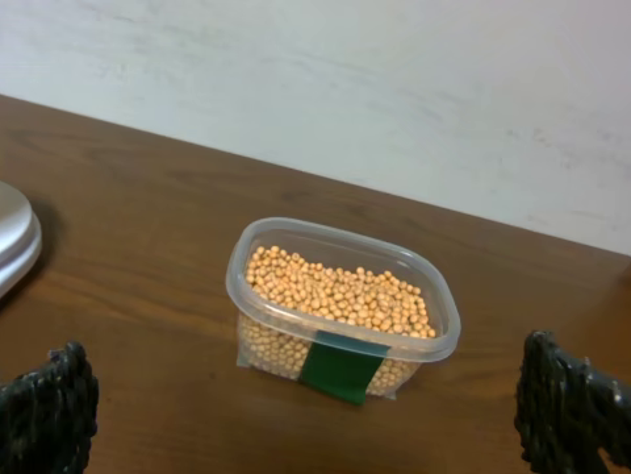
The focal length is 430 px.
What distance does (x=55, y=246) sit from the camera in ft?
1.16

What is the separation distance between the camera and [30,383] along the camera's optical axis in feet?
0.25

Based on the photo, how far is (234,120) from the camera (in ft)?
1.92

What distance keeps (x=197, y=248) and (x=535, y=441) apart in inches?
13.93

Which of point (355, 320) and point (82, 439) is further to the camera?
point (355, 320)

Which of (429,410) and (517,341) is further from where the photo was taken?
(517,341)

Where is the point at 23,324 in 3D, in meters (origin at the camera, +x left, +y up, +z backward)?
(0.199, -0.060, -0.281)

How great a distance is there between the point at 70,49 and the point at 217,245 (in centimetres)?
35.7

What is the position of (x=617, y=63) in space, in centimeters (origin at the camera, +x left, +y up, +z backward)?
(-38.1, 21.9, -54.9)

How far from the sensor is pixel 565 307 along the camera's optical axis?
494 mm

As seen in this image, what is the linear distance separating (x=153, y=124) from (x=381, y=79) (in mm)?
318

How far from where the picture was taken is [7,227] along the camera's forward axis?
0.30 meters

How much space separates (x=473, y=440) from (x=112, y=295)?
0.933 ft

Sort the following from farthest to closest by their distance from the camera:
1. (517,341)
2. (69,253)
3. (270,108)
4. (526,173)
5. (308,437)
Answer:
(526,173) > (270,108) > (517,341) > (69,253) > (308,437)

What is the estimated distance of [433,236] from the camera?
21.75 inches

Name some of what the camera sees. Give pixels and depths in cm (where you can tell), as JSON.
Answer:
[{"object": "clear rectangular plastic tub", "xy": [444, 328]}, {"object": "small round tan beans", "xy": [334, 296], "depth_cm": 30.6}]

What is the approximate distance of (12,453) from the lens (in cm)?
7.0

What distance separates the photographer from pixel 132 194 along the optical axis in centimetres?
45.2
